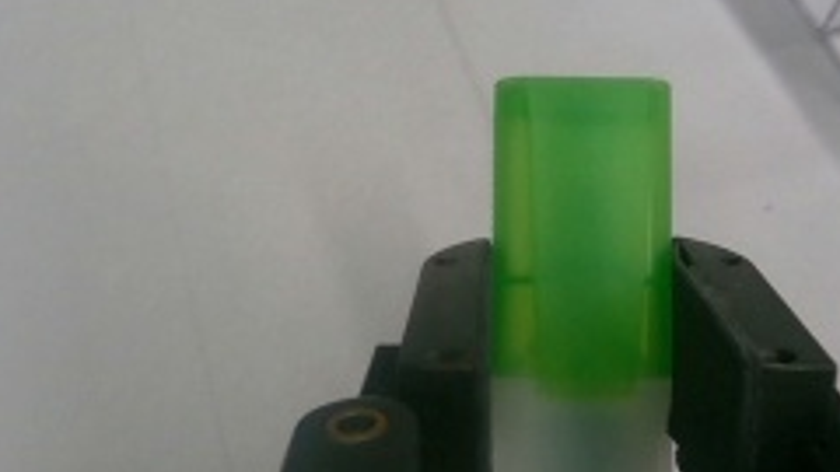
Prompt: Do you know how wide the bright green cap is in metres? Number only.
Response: 0.021

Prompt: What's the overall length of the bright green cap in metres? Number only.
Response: 0.039

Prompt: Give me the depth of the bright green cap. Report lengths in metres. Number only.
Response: 0.092

